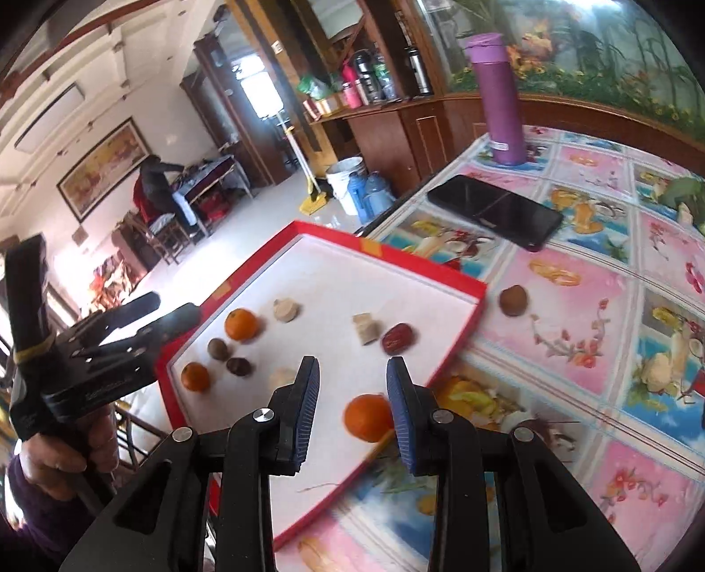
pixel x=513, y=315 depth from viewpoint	7.6in.
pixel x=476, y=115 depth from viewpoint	40.9in.
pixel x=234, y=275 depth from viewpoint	12.6in.
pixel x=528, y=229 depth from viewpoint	9.4in.
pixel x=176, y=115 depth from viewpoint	132.0in.
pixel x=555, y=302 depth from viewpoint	7.3in.
